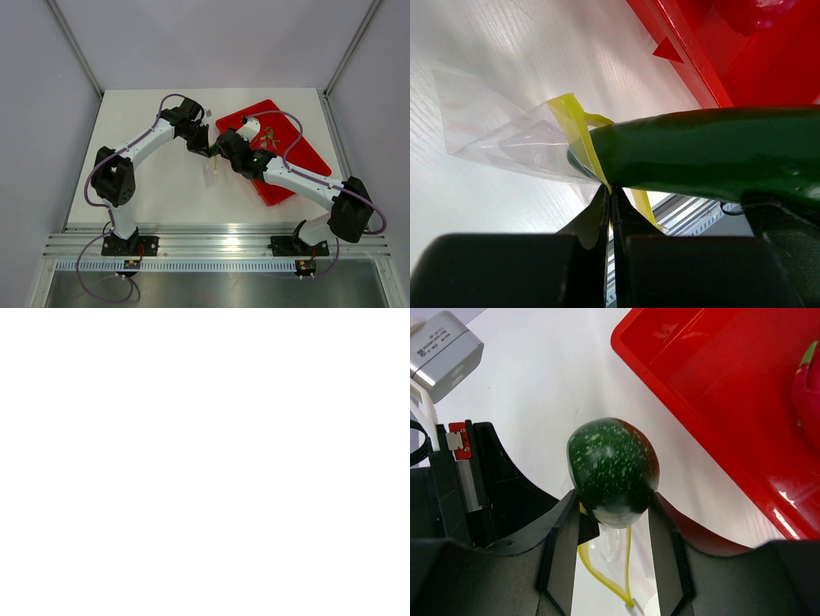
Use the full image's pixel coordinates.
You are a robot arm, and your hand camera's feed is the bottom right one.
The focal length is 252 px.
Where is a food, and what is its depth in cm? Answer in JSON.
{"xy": [613, 469], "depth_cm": 11.6}
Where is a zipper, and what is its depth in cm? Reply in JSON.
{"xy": [603, 571], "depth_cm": 34.3}
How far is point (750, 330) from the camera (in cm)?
28.7
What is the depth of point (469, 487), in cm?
13.3
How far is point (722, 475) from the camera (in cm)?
28.7
